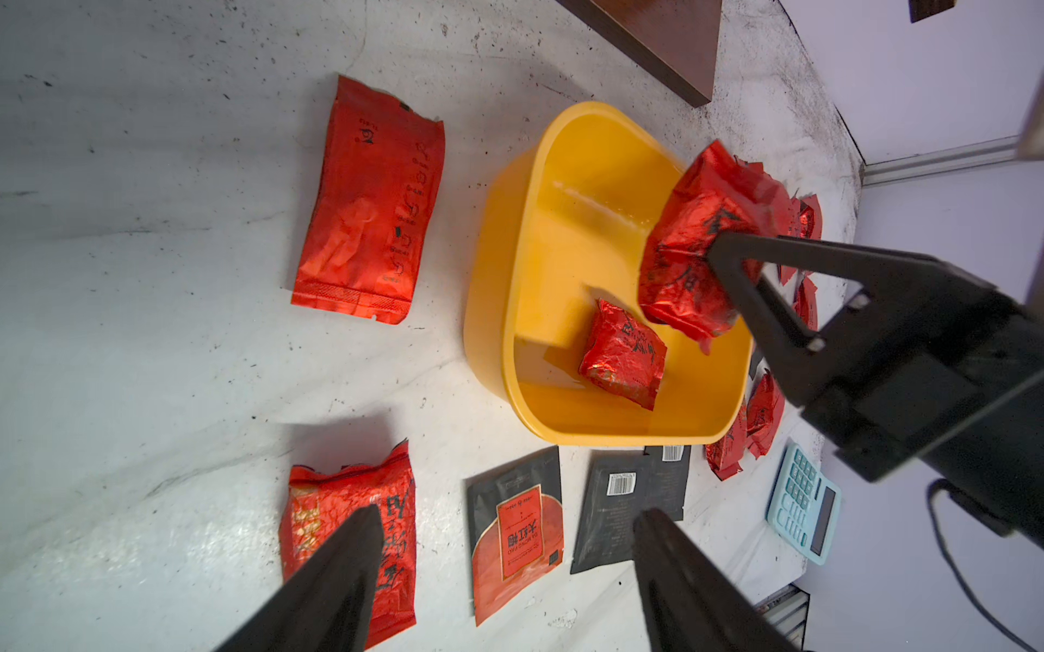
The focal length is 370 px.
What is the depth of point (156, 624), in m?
0.149
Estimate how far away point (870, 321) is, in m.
0.139
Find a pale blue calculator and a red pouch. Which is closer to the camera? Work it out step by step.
Pale blue calculator: pixel (806, 496), depth ≈ 55.2 cm
Red pouch: pixel (386, 148), depth ≈ 17.2 cm
Depths: 17.2 < 55.2
Answer: red pouch
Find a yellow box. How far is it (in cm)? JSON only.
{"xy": [574, 205], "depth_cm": 26.0}
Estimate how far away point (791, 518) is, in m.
0.531
